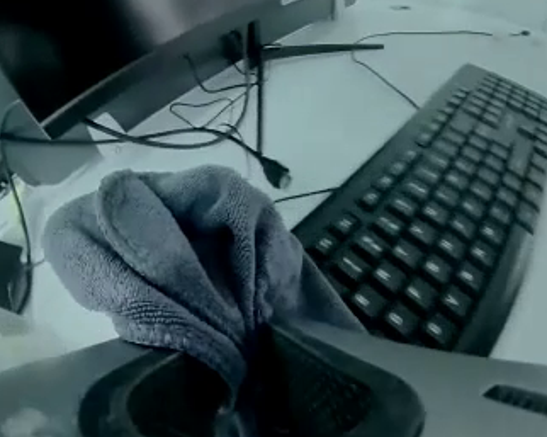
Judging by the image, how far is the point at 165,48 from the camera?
171 mm

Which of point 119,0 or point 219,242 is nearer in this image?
point 219,242

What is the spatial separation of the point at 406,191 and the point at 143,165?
25.9 centimetres

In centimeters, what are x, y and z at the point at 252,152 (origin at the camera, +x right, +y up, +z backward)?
(-2.0, 6.5, -24.4)

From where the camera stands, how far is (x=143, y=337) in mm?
72

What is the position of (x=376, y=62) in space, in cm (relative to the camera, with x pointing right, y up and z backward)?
(16.1, 23.1, -33.8)

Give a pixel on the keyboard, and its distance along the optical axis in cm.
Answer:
(439,216), 15.6 cm

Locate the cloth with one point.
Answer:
[186,261]

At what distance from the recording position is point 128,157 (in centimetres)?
27.5

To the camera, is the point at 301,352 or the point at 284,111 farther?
the point at 284,111

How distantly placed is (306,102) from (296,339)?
272mm

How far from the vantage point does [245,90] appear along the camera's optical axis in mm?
317

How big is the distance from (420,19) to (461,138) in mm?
504

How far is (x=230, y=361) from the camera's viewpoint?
0.085 meters

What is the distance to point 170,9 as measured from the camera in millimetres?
156

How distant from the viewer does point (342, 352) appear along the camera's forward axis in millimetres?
74

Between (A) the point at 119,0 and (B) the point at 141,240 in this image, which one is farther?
(A) the point at 119,0

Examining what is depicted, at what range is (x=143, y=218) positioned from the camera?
0.086m

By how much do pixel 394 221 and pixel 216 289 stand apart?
0.121m
